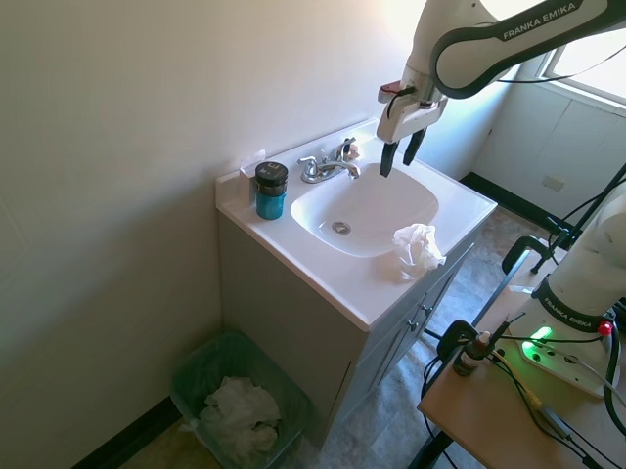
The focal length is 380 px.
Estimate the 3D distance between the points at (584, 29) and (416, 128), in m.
0.32
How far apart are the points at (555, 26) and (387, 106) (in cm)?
27.4
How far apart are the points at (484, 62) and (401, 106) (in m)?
0.17
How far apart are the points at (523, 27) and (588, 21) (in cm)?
7.1
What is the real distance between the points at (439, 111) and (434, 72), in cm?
23.2
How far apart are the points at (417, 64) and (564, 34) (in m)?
0.24
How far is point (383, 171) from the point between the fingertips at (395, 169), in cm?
5.0
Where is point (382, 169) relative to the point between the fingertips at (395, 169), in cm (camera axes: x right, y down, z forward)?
-3.5, 0.6, -3.7
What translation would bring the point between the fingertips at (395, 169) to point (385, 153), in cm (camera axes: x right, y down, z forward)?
-3.5, -2.1, -6.8
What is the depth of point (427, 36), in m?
0.65
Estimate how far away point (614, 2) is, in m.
0.45
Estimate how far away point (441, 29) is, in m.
0.63
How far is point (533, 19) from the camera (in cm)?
49.8
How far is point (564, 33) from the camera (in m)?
0.49
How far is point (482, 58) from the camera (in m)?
0.54
